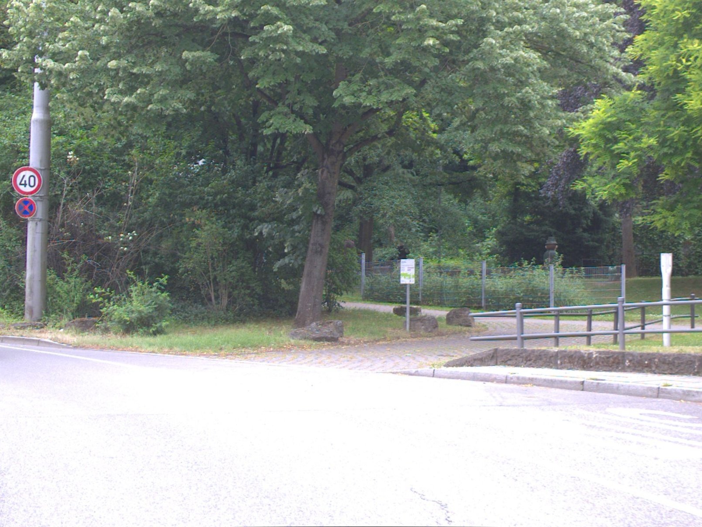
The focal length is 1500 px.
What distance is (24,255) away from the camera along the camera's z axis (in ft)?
107

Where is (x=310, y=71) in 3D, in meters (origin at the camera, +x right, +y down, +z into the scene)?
(-0.73, -3.45, 27.25)

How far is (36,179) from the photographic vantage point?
30.3 metres

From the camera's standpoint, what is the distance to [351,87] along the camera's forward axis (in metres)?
31.2

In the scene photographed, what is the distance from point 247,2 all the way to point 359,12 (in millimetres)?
3816

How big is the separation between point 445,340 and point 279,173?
9.55 m

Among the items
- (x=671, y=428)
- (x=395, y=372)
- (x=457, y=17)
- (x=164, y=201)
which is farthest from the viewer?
(x=164, y=201)

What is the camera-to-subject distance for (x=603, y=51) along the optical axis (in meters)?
28.9

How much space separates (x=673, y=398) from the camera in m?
16.3

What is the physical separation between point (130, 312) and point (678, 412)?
1477cm

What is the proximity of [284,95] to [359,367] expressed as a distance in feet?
32.1

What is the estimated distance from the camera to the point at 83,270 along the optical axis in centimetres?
3585

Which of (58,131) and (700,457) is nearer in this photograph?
(700,457)

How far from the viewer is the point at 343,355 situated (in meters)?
24.6

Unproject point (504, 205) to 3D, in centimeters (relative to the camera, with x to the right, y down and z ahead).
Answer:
(634, -236, 6200)

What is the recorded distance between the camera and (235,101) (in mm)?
32341

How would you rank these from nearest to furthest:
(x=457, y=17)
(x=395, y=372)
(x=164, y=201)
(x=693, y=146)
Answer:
(x=395, y=372), (x=693, y=146), (x=457, y=17), (x=164, y=201)

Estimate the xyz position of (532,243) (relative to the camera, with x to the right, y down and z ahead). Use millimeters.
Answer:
(7301, -805, 60490)

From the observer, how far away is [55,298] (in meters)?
30.4

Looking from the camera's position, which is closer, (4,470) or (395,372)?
(4,470)

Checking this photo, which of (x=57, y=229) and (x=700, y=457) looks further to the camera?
(x=57, y=229)

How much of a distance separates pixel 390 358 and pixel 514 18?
819 cm

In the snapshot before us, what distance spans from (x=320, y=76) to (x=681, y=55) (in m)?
6.75
